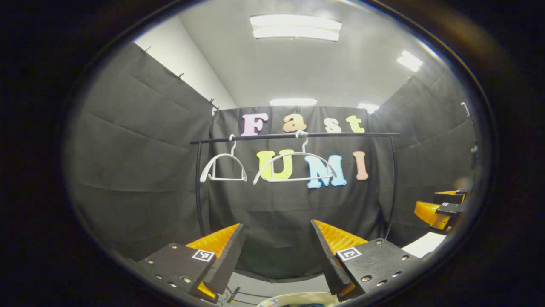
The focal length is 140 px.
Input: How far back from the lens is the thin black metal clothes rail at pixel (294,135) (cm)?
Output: I'd estimate 52.1 centimeters.
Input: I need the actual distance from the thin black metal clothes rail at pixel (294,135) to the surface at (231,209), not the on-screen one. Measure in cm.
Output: Estimated: 84.1 centimeters.
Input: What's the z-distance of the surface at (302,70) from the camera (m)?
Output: Roughly 2.105 meters.
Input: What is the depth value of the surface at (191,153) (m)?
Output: 1.094 meters from the camera.
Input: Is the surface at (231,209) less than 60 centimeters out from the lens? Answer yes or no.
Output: no
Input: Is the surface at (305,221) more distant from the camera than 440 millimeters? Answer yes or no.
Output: yes
